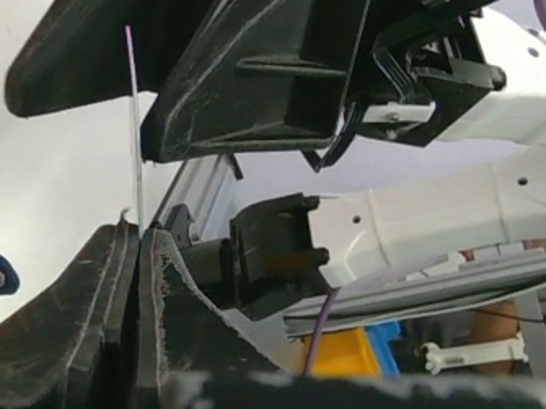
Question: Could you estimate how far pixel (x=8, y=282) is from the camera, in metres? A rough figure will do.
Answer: 0.35 metres

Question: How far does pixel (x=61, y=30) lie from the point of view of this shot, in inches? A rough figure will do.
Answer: 7 inches

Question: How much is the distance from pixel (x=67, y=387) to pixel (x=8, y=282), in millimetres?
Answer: 311 millimetres

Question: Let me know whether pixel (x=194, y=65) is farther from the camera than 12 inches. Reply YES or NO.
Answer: NO

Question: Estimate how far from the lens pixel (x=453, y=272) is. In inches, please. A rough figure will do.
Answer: 36 inches

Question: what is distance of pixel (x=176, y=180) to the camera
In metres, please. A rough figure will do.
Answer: 0.73 metres

